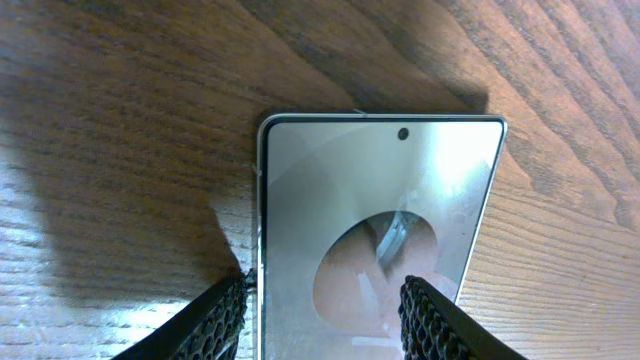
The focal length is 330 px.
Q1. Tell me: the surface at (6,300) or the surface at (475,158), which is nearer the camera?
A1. The surface at (6,300).

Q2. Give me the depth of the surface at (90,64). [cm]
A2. Around 6.3 cm.

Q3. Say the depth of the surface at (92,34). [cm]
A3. Around 6.2 cm.

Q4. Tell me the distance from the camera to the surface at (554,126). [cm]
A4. Around 12.8 cm.

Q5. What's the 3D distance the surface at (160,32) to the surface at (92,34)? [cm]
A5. Around 1.2 cm.

